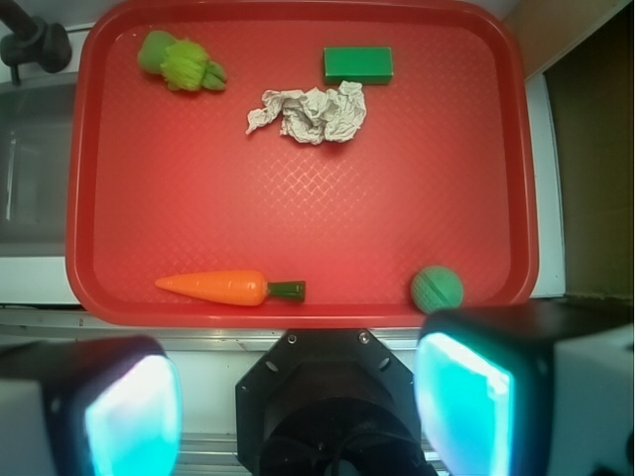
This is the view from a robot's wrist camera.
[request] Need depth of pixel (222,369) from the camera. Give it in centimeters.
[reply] approximately 28.0 cm
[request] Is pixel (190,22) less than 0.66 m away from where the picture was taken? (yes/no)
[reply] yes
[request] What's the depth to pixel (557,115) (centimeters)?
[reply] approximately 30.0 cm
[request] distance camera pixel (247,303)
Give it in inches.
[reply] approximately 10.7 in
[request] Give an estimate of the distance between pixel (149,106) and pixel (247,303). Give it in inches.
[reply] approximately 7.8 in
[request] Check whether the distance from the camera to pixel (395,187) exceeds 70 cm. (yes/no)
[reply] no
